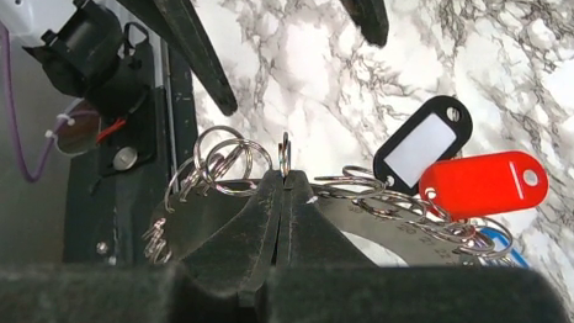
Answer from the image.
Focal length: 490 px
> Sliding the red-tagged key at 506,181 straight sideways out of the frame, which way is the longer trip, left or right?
left
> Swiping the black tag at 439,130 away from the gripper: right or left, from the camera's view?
right
